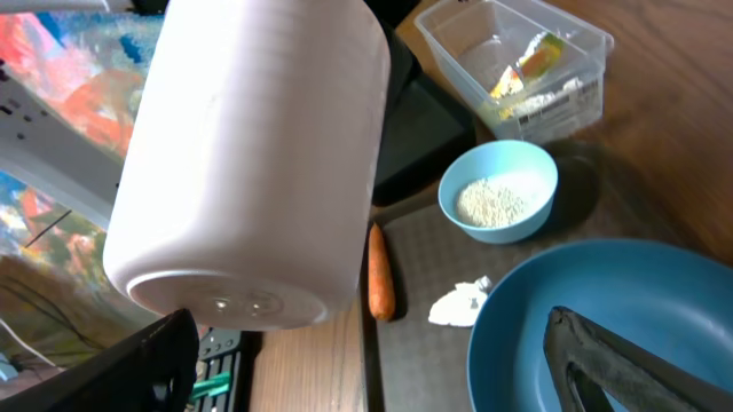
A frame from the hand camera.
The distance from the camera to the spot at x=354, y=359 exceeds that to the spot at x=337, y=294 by 30.1 centimetres.
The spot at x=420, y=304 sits 39.1 centimetres from the camera.
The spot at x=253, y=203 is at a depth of 8.3 centimetres.
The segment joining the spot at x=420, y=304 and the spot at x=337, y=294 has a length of 31.5 centimetres.
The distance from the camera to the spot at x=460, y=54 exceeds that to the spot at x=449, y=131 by 12.2 centimetres.
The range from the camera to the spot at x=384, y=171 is 54.9 centimetres.
